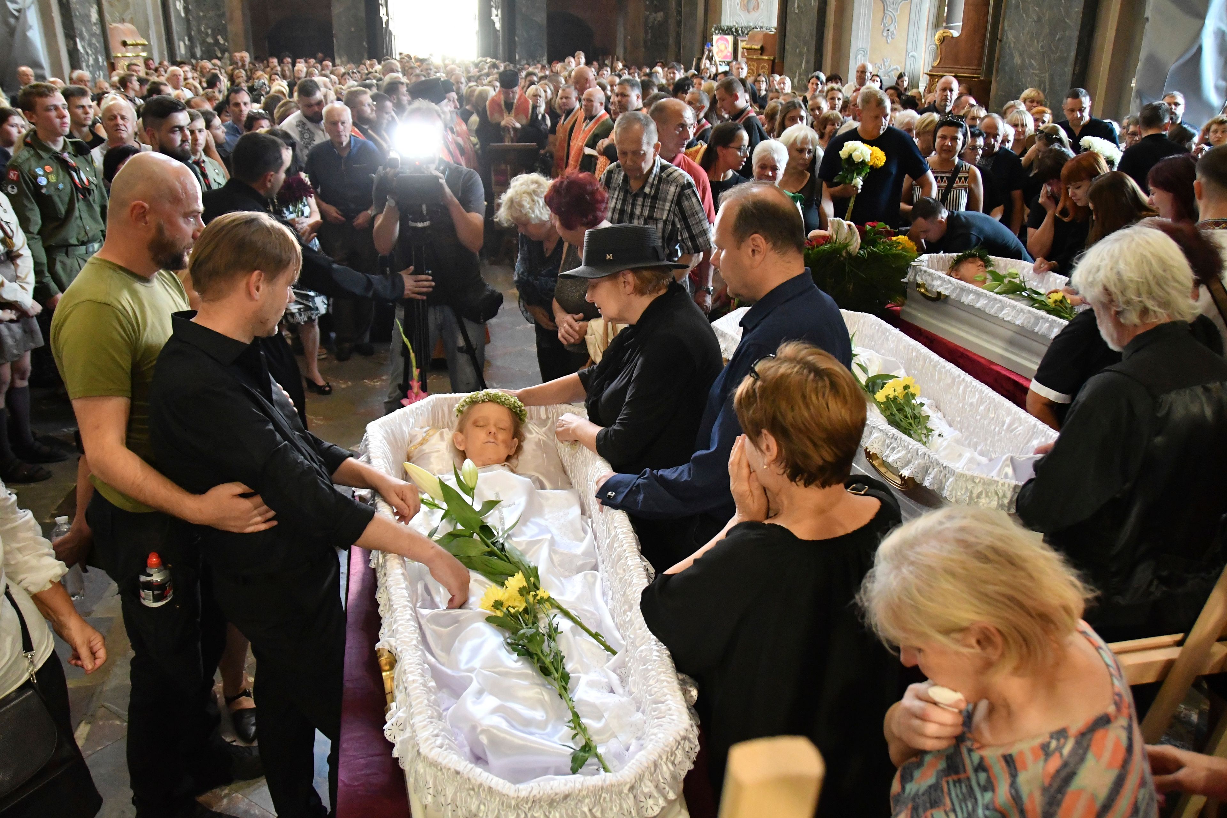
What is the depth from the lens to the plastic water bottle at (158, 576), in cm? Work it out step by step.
Edges: (154, 551), (157, 607)
Real span parallel to the image plane ~ 15.9 cm
Span in pixels = sqrt((157 - 154)**2 + (607 - 551)**2) = 56 px
Focal length ~ 870 px
Depth = focal length * real span / span in pixels = 870 * 15.9 / 56 = 247.0 cm
